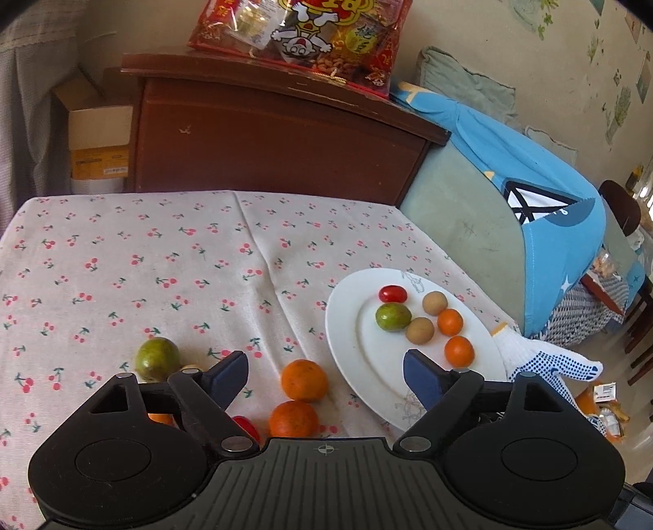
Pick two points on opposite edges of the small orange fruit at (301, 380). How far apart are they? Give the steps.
Physical size ≈ 3.1 cm
Edges: (280, 380), (327, 380)
Size in the image = 327 - 280 = 47 px
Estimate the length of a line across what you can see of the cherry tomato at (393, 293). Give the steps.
Physical size ≈ 2.9 cm
Edges: (378, 293), (407, 294)
Size in the image = √((407 - 378)² + (294 - 293)²) = 29 px
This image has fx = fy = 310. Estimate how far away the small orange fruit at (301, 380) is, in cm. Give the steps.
Distance = focal length · physical size / size in the image = 310 · 3.1 / 47 = 20.4 cm
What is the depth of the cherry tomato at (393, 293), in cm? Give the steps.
Distance = focal length · physical size / size in the image = 310 · 2.9 / 29 = 31.0 cm
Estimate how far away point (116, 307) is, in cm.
19.5
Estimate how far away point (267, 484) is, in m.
0.048
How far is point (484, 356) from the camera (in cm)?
28.8
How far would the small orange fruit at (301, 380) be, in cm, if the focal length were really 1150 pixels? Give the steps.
Distance = focal length · physical size / size in the image = 1150 · 3.1 / 47 = 75.9 cm
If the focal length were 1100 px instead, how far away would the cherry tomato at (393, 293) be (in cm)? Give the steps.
Distance = focal length · physical size / size in the image = 1100 · 2.9 / 29 = 110.0 cm
